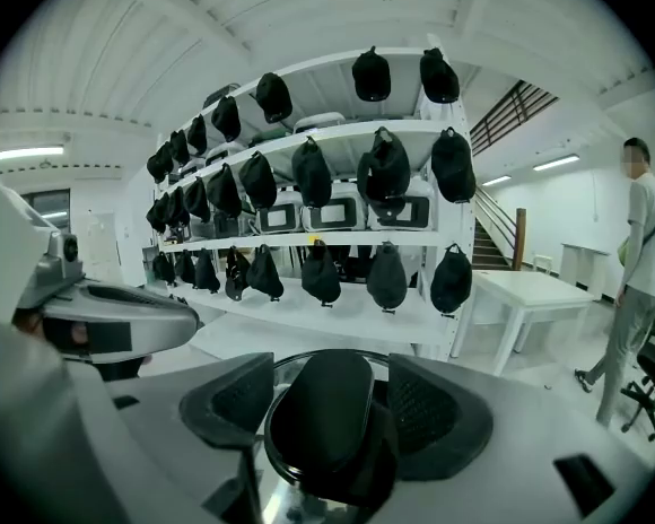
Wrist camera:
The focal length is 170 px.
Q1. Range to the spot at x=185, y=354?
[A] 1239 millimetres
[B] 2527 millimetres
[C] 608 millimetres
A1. A

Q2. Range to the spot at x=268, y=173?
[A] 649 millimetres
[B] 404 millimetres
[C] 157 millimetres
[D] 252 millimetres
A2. A

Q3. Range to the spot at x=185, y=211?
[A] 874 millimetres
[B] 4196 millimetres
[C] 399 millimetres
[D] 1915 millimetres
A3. A

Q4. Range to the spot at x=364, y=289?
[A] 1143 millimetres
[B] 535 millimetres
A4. A

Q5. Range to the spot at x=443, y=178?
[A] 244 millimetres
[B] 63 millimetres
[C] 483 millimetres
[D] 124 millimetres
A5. C

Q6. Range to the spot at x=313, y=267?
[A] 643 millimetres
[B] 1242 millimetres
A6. A

